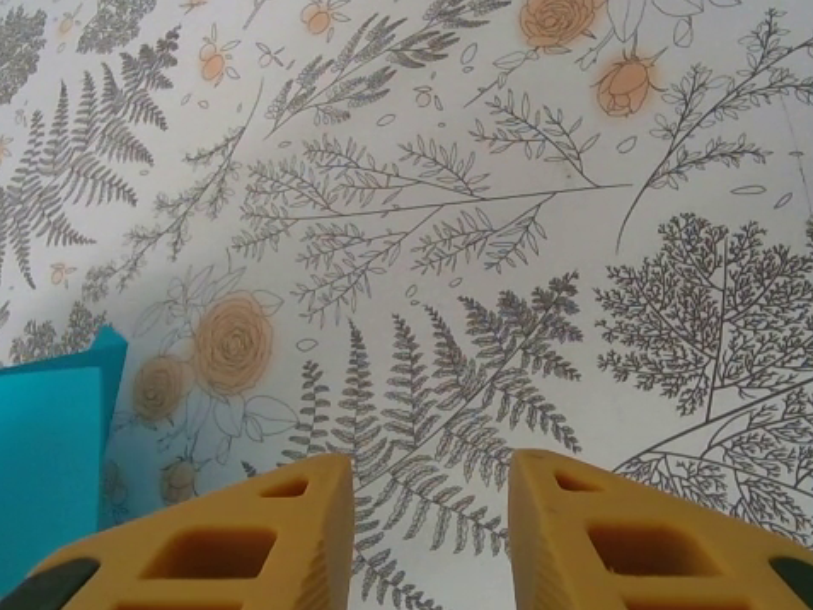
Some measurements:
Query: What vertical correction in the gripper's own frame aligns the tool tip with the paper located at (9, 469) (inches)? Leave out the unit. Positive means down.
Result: 4.2
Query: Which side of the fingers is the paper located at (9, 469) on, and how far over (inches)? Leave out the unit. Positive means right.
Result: -5.9
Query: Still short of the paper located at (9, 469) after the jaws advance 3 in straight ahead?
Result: Yep
